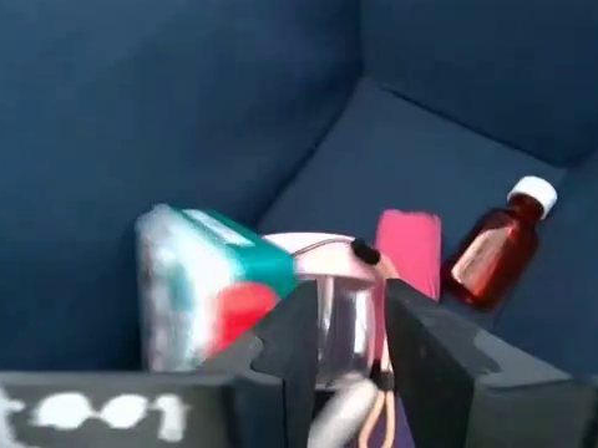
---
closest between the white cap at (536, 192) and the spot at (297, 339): the spot at (297, 339)
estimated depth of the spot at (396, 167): 33.3 centimetres
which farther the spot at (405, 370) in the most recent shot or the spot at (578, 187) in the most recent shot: the spot at (578, 187) in the most recent shot
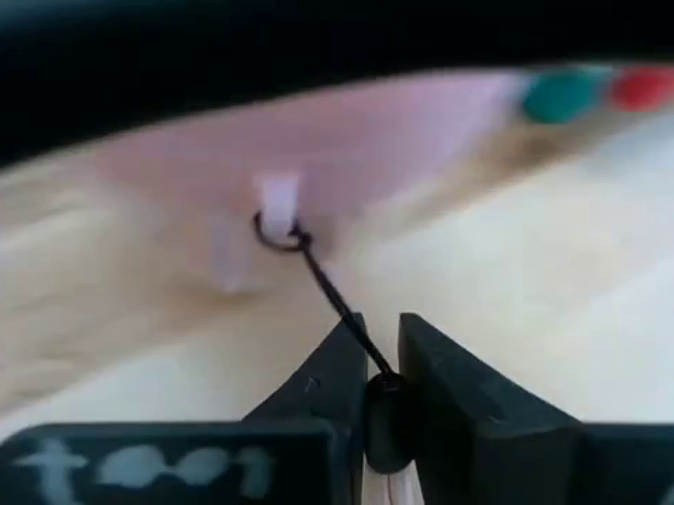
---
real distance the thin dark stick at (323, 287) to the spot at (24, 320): 8.7 centimetres
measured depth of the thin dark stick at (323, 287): 14.2 centimetres
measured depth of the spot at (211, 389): 12.9 centimetres
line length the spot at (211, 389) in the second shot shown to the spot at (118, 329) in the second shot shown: 3.3 centimetres
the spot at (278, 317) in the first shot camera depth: 8.0 centimetres
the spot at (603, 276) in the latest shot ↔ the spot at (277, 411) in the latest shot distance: 15.3 centimetres
